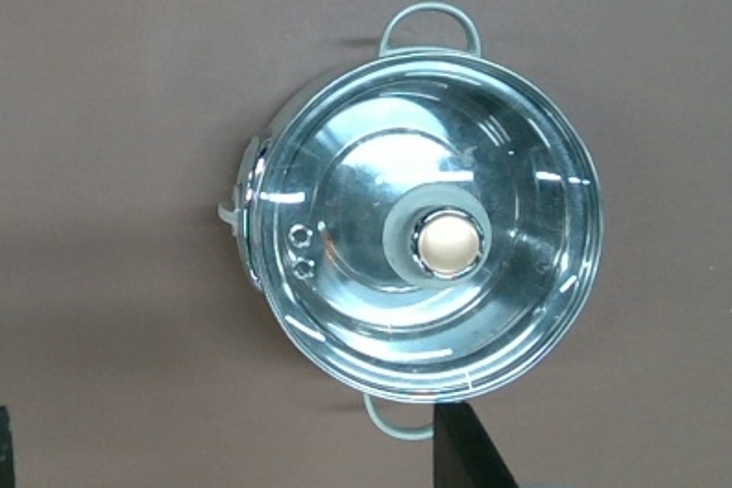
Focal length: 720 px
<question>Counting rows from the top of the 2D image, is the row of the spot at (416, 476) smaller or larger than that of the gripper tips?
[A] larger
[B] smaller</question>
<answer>[A] larger</answer>
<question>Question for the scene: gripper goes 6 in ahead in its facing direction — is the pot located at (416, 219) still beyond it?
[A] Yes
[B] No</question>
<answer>[A] Yes</answer>
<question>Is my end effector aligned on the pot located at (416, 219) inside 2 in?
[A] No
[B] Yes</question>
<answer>[A] No</answer>
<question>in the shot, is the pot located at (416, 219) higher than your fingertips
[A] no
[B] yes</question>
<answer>[B] yes</answer>
